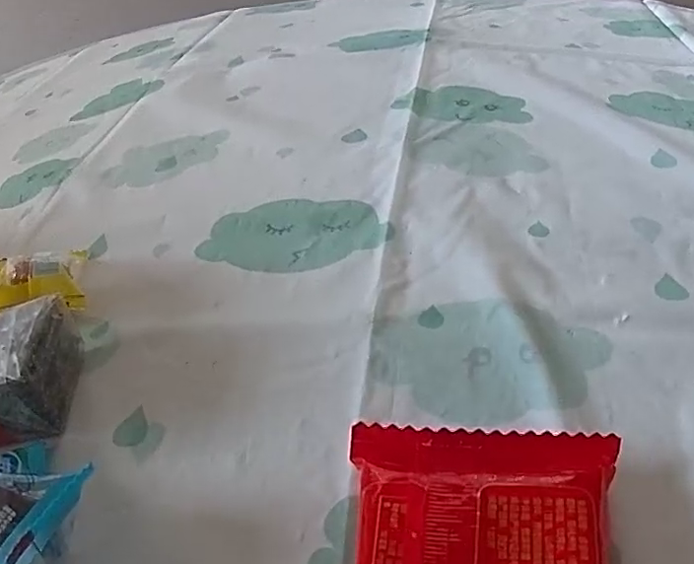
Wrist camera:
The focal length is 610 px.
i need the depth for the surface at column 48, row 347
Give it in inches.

6.8 inches

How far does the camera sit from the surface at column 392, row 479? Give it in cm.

12.4 centimetres

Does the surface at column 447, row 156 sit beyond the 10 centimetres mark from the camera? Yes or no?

yes

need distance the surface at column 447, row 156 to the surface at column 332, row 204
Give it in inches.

2.1 inches

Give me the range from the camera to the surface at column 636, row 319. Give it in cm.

16.7 centimetres

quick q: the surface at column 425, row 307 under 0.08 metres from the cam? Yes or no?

no

